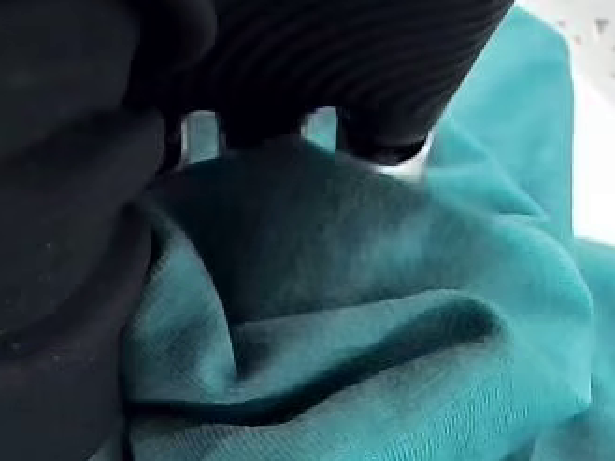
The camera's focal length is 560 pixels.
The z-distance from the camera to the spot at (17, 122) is 1.9 in.
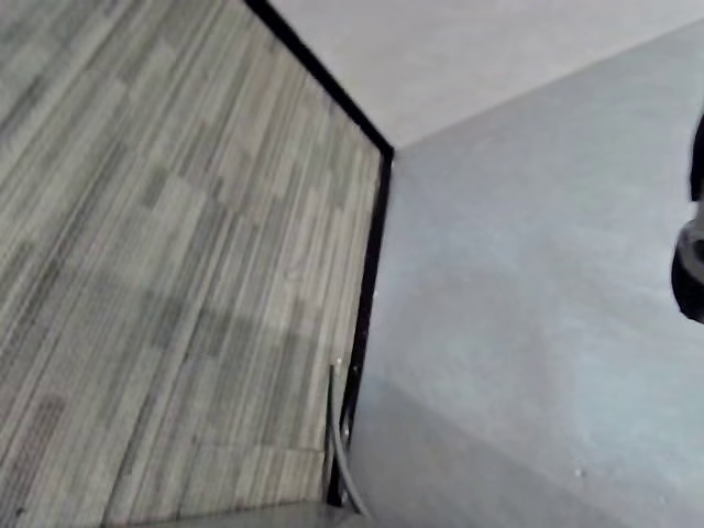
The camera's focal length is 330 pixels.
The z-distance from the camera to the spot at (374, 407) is 33.4 in.
